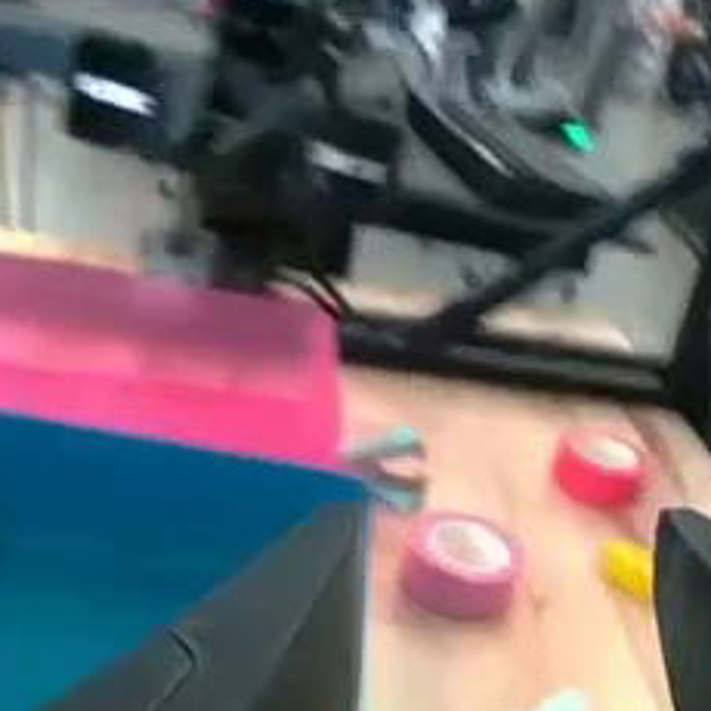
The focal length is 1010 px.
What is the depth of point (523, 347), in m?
0.770
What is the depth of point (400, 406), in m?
0.665
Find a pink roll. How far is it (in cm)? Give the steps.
Position in the image: (462, 554)
Opposite edges: (405, 550), (515, 583)
Size in the image = sqrt((515 - 405)^2 + (583 - 550)^2) = 115 px
Actual size: about 5.3 cm
Distance from the camera = focal length * actual size / size in the image = 1010 * 5.3 / 115 = 46.5 cm
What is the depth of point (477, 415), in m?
0.674
